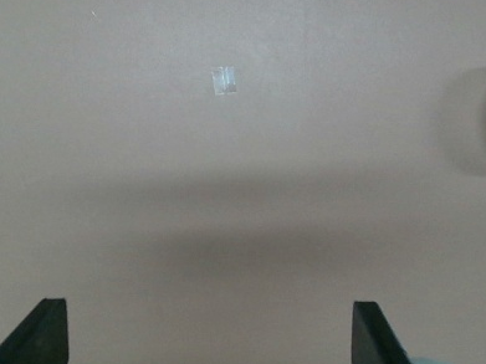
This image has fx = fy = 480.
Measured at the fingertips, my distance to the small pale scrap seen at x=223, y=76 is 38.3 cm.
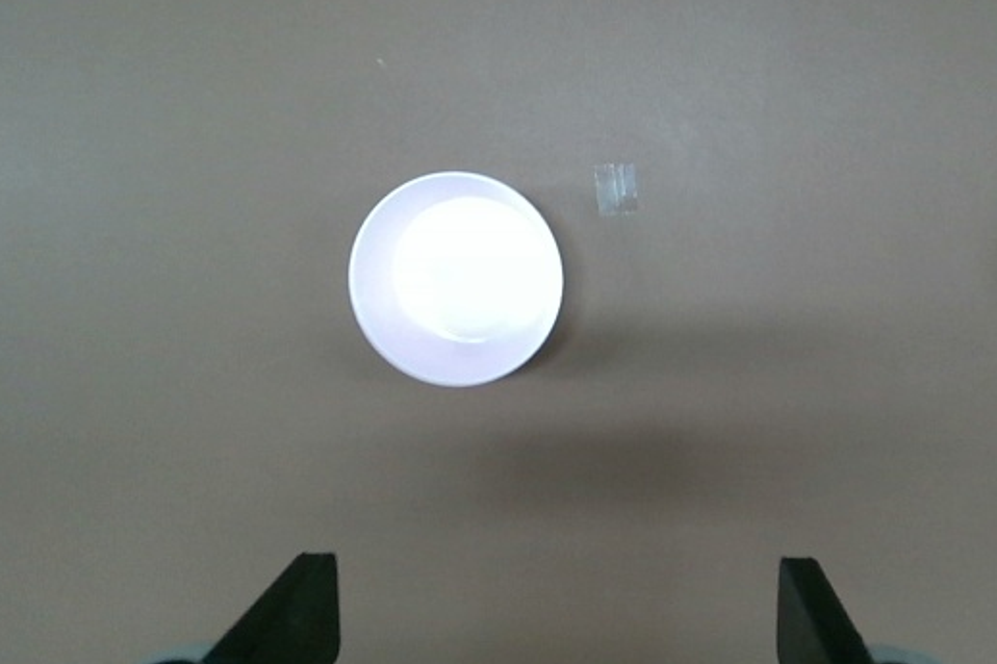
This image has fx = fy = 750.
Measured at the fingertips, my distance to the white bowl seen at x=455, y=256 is 30.8 cm.
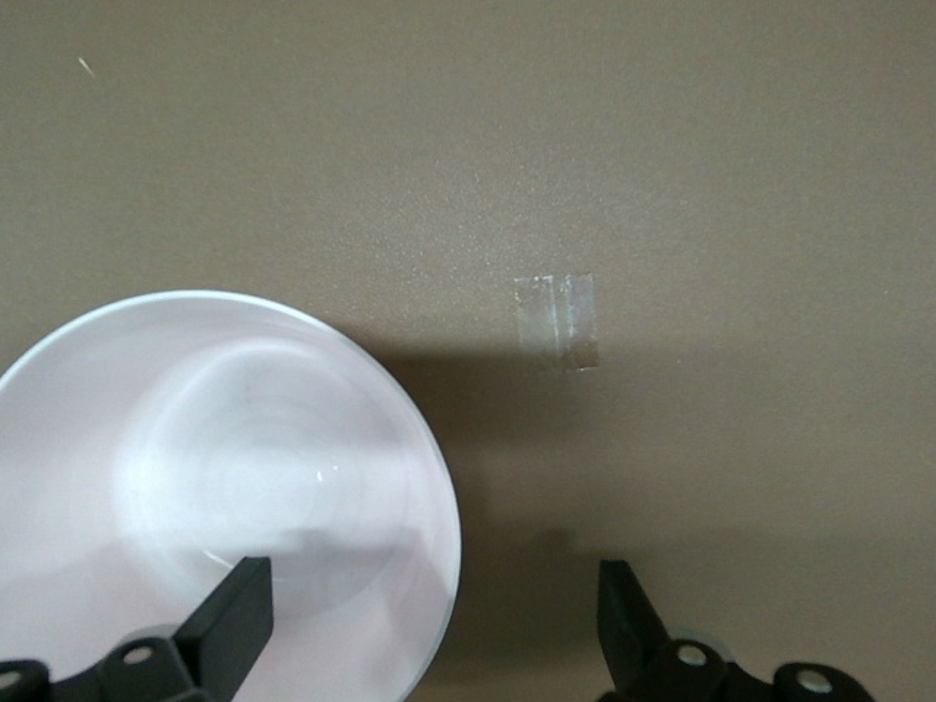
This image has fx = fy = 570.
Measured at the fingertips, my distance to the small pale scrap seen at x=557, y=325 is 8.1 cm.
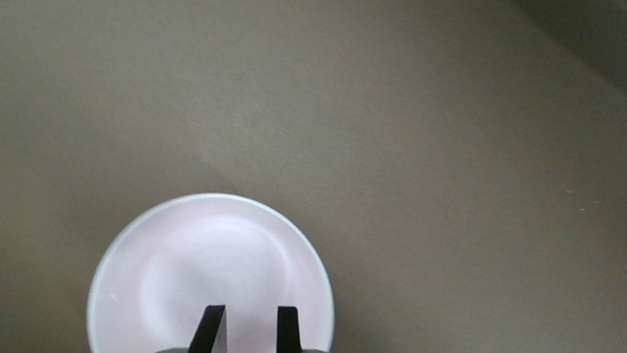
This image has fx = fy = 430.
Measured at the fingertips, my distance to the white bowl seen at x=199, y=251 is 8.9 cm.
